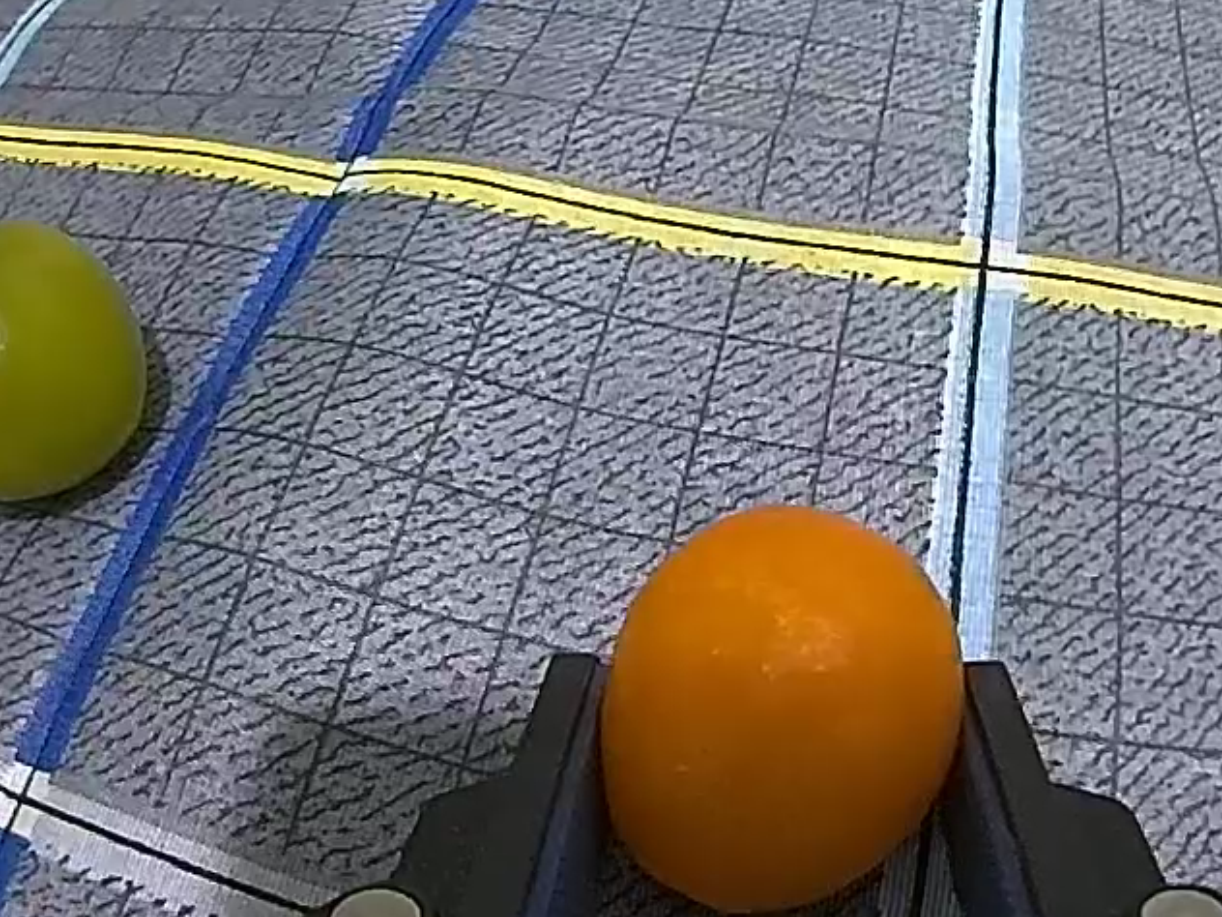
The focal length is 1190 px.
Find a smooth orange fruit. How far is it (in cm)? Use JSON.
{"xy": [785, 668], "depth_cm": 9.7}
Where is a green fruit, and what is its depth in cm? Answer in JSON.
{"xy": [12, 345], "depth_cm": 12.6}
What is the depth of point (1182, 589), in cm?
14.0
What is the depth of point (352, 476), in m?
0.147
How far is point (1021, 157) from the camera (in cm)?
19.0
